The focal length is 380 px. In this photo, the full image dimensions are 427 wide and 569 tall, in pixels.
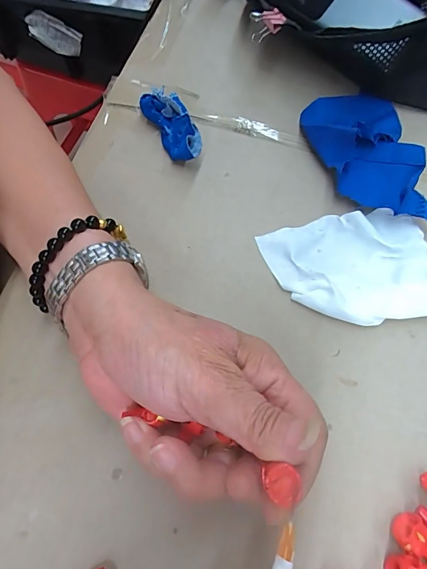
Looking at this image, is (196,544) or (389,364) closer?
(196,544)

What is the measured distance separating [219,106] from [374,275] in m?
0.182

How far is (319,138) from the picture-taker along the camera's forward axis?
0.286m

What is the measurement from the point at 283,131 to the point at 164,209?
117 mm

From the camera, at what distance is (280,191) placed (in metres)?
0.280

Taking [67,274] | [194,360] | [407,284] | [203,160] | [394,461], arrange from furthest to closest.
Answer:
1. [203,160]
2. [407,284]
3. [394,461]
4. [67,274]
5. [194,360]

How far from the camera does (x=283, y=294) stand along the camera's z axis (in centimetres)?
25.1

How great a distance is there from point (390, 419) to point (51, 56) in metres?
0.720

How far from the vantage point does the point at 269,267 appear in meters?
0.257

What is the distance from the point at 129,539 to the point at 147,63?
0.347 metres

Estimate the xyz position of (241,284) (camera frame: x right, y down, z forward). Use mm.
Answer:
(19, -1, 254)

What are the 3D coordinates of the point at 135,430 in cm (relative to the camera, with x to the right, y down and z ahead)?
(-3.5, 6.6, 18.1)

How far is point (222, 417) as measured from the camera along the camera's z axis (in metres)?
0.164

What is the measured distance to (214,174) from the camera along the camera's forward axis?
0.284 metres

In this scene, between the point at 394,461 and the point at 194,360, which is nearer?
the point at 194,360

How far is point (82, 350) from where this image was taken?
7.77 inches

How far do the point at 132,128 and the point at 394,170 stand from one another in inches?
8.15

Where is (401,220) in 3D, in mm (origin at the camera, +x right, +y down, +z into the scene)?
(132, -45, 260)

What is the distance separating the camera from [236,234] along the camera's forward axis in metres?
0.267

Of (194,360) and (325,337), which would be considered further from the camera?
(325,337)

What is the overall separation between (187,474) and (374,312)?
0.147 metres

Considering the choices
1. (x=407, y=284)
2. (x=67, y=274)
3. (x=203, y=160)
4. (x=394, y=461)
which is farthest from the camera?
(x=203, y=160)

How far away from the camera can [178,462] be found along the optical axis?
172mm
